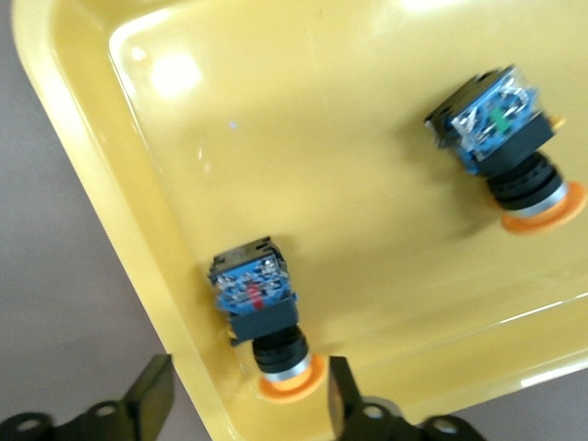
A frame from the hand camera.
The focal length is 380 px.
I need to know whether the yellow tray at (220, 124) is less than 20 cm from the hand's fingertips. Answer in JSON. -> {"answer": true}
